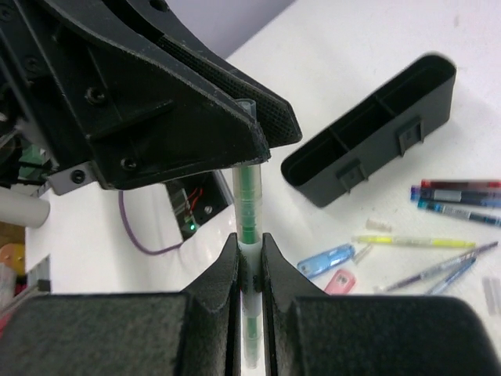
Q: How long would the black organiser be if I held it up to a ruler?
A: 8.9 inches
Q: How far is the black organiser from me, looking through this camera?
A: 14.6 inches
